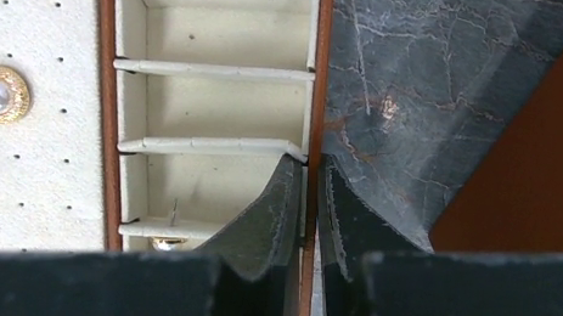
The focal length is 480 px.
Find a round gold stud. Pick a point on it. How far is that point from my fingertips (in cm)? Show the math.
Where the fingertips would meet: at (310, 163), depth ~ 14.9 cm
Round gold stud: at (0, 92), depth ~ 13.5 cm
Forward = object depth - fingertip depth = 13.5 - 14.9 = -1.4 cm
Right of the fingertips ~ -8.8 cm
Down from the fingertips ~ -2.2 cm
Distance = sqrt(forward**2 + right**2 + down**2) = sqrt((-1.4)**2 + (-8.8)**2 + (-2.2)**2) = 9.2 cm
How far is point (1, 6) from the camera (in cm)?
13.2
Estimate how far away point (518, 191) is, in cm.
13.0
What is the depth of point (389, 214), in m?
0.163
